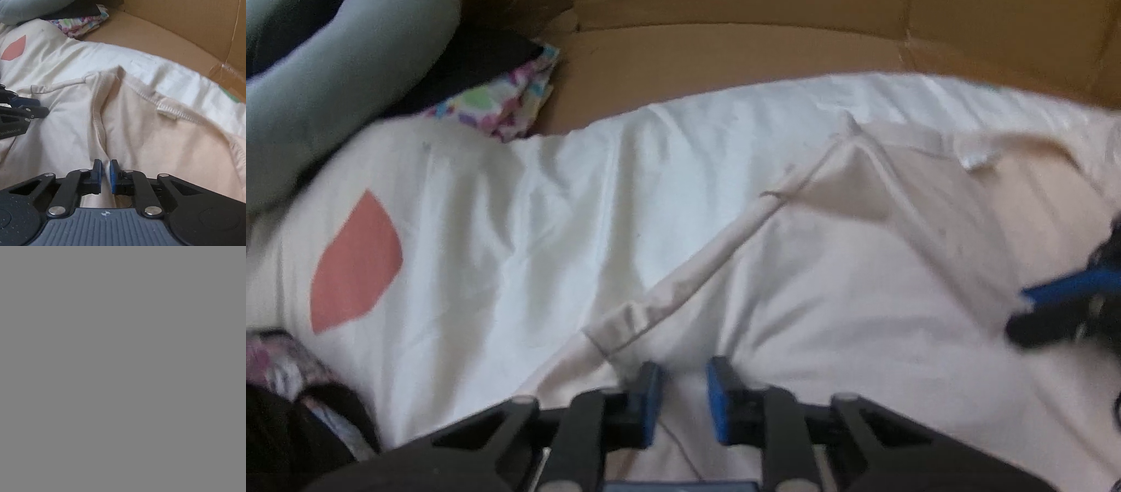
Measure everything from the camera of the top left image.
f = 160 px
the patterned cloth near [82, 25] depth: 13 in.
the beige shirt near [174, 151] distance from lens: 7 in.
the spot at pixel [158, 25] distance from viewpoint: 13 in.
